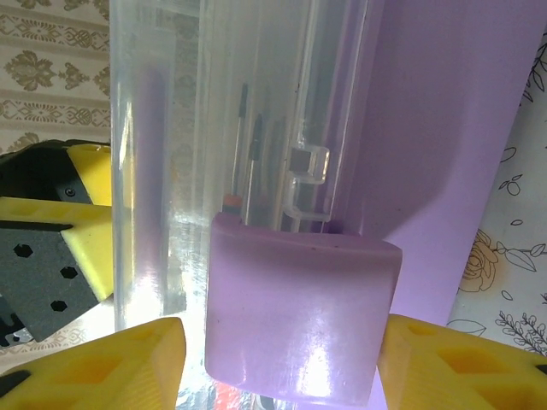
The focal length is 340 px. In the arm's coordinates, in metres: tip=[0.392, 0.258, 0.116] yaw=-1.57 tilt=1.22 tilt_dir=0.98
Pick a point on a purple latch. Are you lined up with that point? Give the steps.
Purple latch: at (299, 299)
Going straight down, the gripper lands at: (280, 331)
Gap right in the image ≈ 0.018 m
Gap up in the image ≈ 0.011 m
Image right, in the arm's axes = (cos(yaw), sin(yaw)) = (cos(-1.57), sin(-1.57)) = (0.001, -1.000)
Image up, in the arm's axes = (-sin(yaw), cos(yaw)) = (1.000, 0.001)
Move = gap right × image right + gap up × image up = 0.018 × (0.001, -1.000) + 0.011 × (1.000, 0.001) = (0.011, -0.018) m
New position = tip + move = (0.392, 0.258) + (0.011, -0.018) = (0.403, 0.240) m
Length of the move = √(0.011² + (-0.018)²) = 0.021 m
Lined up (within 0.02 m)? 0.021 ≥ 0.02, so no
